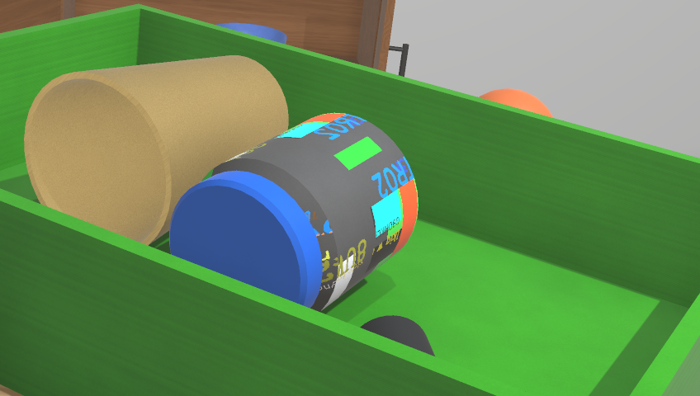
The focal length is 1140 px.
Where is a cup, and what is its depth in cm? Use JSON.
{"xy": [119, 151], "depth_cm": 57.3}
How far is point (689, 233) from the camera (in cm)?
53.9
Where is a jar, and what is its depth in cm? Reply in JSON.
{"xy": [301, 210], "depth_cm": 44.5}
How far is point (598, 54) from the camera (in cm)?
330.9
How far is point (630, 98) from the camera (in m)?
3.38
